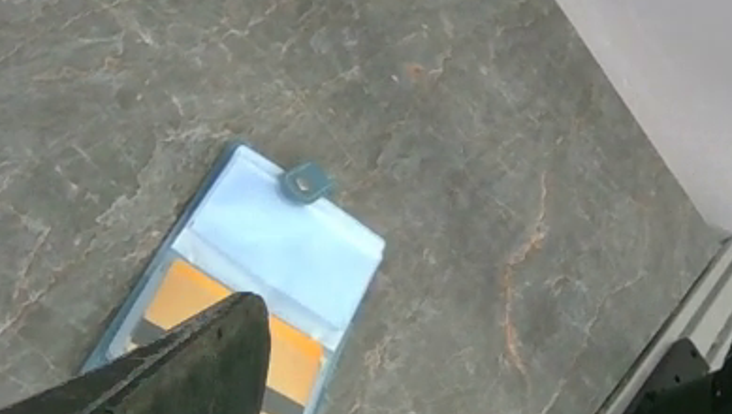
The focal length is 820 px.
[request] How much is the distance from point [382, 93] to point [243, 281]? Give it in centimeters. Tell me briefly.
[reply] Best guess: 19.4 centimetres.
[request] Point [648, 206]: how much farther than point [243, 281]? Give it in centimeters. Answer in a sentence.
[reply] My estimate is 28.2 centimetres.
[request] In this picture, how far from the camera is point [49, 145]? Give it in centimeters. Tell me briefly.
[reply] Looks like 40.1 centimetres.
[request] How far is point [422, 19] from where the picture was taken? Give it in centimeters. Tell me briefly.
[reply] Around 62.2 centimetres.
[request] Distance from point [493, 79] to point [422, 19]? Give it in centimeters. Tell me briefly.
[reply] Approximately 7.4 centimetres.
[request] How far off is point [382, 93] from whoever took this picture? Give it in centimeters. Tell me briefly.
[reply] Depth: 55.4 centimetres.
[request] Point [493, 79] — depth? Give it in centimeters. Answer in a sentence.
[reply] It's 64.0 centimetres away.
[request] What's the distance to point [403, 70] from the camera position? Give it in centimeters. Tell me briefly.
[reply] Roughly 57.7 centimetres from the viewpoint.
